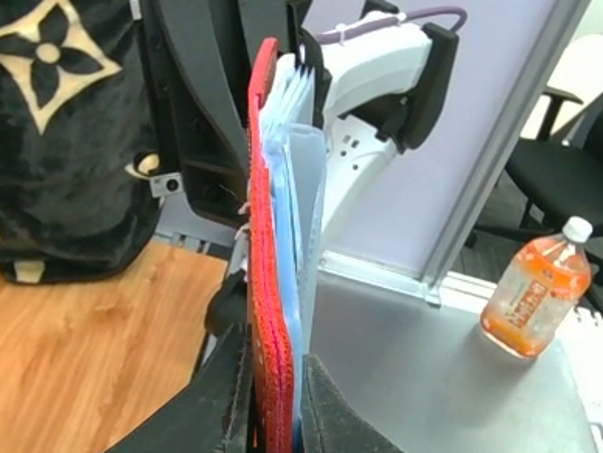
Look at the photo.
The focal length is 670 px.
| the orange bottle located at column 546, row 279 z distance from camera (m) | 0.855 |
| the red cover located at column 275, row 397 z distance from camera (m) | 0.104 |
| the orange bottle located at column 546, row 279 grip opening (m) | 0.097 |
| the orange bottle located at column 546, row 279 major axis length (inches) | 8.0 |
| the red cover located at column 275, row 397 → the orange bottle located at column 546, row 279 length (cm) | 82.5 |
